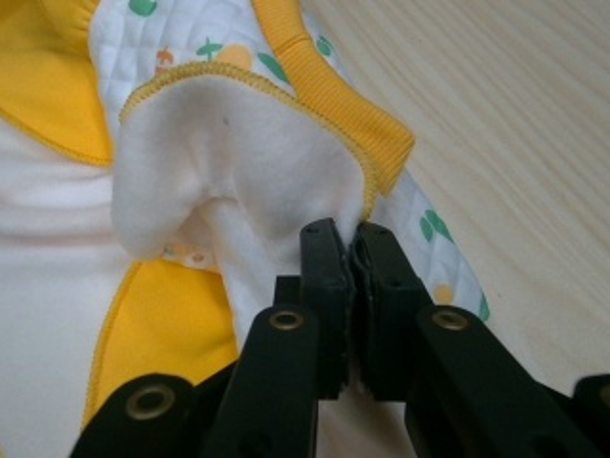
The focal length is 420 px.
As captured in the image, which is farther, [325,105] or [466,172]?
[466,172]

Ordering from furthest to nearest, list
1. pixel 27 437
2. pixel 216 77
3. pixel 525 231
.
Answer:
pixel 525 231, pixel 27 437, pixel 216 77

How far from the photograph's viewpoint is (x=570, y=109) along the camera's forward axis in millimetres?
187

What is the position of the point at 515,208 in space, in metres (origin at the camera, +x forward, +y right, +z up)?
(0.168, 0.086, 0.008)

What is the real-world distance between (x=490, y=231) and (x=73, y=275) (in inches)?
6.23

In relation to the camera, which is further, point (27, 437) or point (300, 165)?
point (27, 437)

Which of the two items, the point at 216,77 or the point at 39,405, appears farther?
the point at 39,405

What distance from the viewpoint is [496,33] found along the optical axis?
0.201m

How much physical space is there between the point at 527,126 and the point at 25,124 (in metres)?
0.210

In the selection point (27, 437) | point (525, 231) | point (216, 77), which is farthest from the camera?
point (525, 231)

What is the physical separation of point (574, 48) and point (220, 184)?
0.647ft

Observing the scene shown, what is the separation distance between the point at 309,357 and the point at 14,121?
0.547 feet

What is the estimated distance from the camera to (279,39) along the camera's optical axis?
11.9cm

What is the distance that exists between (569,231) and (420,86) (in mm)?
88

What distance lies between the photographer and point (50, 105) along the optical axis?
6.57 inches

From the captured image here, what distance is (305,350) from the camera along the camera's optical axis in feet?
0.206

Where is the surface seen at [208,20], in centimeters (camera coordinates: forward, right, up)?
(11.9, -2.8, 6.0)

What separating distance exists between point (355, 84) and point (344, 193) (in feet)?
0.351

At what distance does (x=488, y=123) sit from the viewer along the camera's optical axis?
7.18 inches

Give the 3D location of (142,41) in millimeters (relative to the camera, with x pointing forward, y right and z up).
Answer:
(122, -48, 56)

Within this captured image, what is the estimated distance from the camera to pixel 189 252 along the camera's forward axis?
0.411ft

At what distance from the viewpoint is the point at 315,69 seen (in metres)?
0.113

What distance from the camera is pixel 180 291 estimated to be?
0.137 meters
